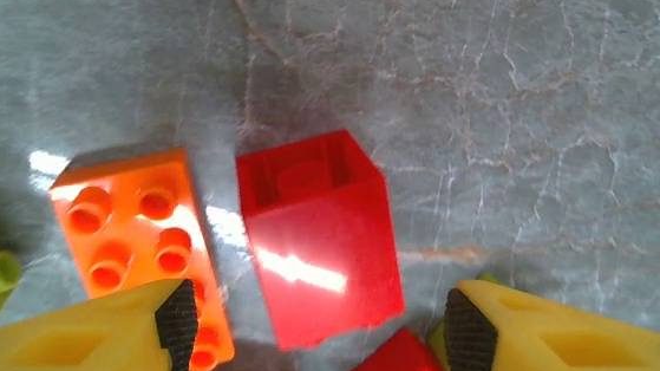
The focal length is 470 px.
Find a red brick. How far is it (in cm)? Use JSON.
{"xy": [320, 241], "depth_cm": 9.9}
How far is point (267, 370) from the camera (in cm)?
14.9
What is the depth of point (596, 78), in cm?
13.7
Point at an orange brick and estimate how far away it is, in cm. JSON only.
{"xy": [137, 236], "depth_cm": 11.5}
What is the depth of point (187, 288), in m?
0.09
